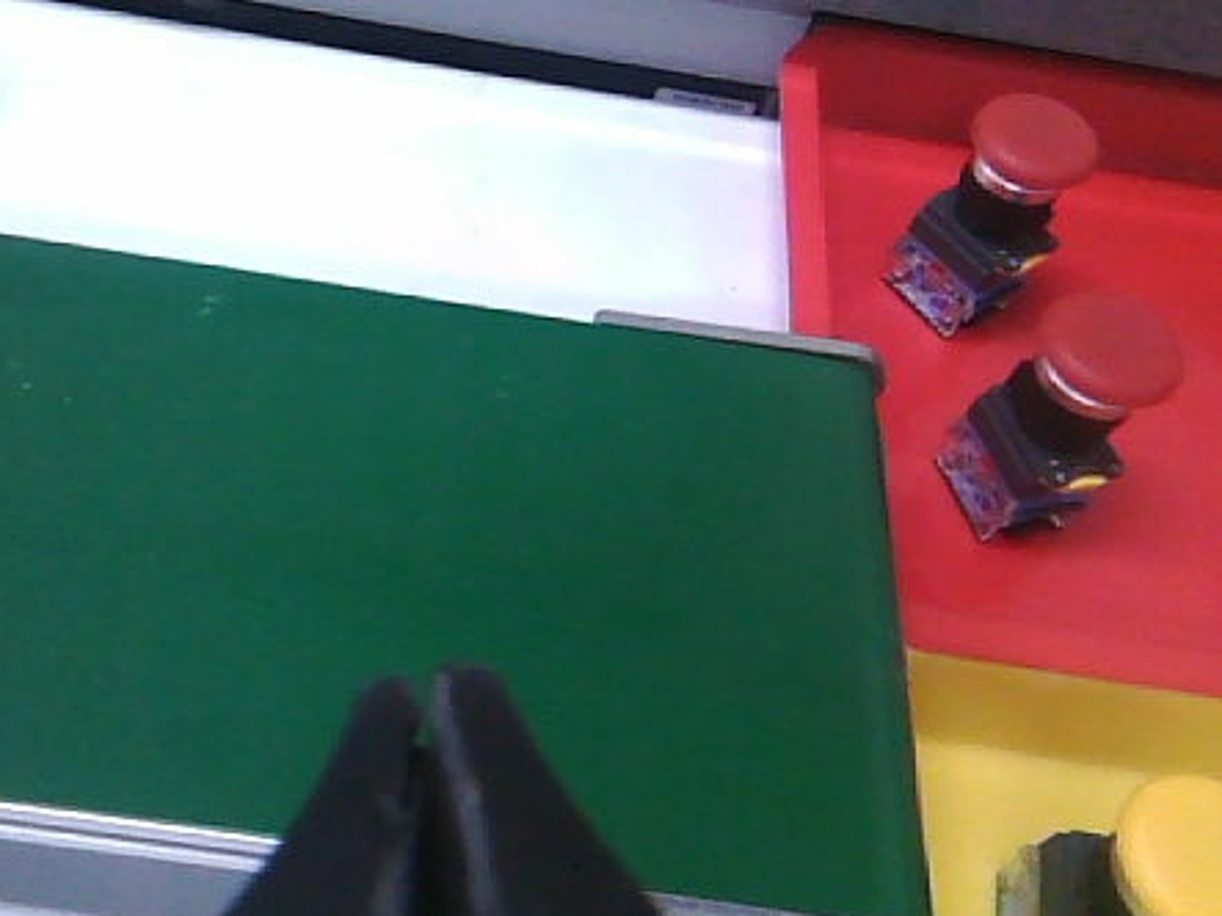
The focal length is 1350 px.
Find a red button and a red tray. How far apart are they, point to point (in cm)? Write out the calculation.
Red button: at (1033, 139), depth ~ 41.2 cm
Red tray: at (1176, 586), depth ~ 41.4 cm
Offset across the image ~ 14.2 cm
Depth offset = 41.4 - 41.2 = 0.2 cm
Straight-line distance = sqrt(offset across the image**2 + depth offset**2) = sqrt(14.2**2 + 0.2**2) = 14.2 cm
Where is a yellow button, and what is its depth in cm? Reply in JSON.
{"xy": [1206, 870], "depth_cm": 28.3}
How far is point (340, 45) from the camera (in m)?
0.523
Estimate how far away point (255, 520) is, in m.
0.318
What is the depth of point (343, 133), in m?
0.495
